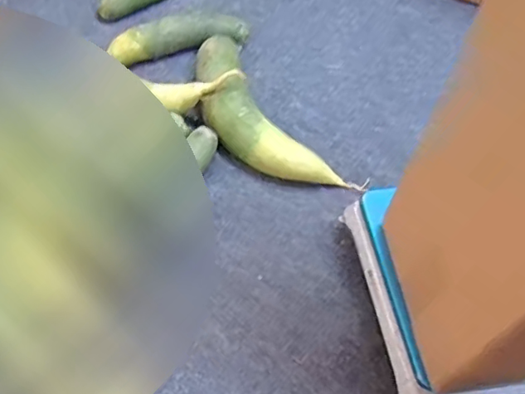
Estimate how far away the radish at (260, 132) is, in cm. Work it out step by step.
Edge pixels: (212, 36), (346, 189)
True size ~ 27.6 cm
Size in pixels = sqrt((346 - 212)**2 + (189 - 36)**2) = 203 px
Focal length ~ 540 px
Distance from the camera = focal length * true size / size in pixels = 540 * 27.6 / 203 = 73.4 cm
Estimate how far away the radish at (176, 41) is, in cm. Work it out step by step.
Edge pixels: (107, 51), (244, 22)
True size ~ 21.2 cm
Size in pixels = sqrt((244 - 107)**2 + (51 - 22)**2) = 140 px
Distance from the camera = focal length * true size / size in pixels = 540 * 21.2 / 140 = 81.8 cm
